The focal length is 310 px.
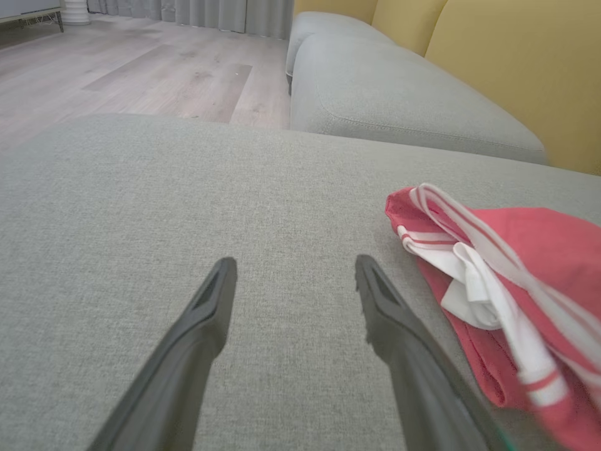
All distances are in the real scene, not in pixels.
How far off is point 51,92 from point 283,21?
265.8cm

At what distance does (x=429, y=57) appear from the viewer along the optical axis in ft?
4.83

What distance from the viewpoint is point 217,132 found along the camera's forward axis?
390 millimetres

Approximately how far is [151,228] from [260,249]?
85 millimetres

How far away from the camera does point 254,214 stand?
0.841ft

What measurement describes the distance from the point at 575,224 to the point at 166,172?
35.6 cm

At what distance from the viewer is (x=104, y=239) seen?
21.6 centimetres

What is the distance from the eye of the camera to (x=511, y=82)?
2.985 feet

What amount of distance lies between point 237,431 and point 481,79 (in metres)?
1.27

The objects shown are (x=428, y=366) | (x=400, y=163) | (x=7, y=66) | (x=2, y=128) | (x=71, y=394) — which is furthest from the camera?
(x=7, y=66)

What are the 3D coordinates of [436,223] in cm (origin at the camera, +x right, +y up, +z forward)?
(9.7, 0.2, 22.1)

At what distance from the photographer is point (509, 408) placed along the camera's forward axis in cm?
16.6

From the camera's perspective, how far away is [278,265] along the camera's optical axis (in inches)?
8.55

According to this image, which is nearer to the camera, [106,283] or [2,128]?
[106,283]

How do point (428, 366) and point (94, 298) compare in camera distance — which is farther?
point (94, 298)

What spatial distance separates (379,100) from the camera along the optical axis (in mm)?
680

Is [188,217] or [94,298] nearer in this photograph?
[94,298]

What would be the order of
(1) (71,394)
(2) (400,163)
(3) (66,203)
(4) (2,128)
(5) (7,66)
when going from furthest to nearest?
(5) (7,66) → (4) (2,128) → (2) (400,163) → (3) (66,203) → (1) (71,394)

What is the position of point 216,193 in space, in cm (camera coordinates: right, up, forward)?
(-7.5, 2.8, 27.3)

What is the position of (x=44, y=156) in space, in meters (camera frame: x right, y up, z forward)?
(-0.263, 0.072, 0.303)

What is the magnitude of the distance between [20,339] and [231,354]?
0.12m

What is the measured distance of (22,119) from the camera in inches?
44.60

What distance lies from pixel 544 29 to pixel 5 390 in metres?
1.22
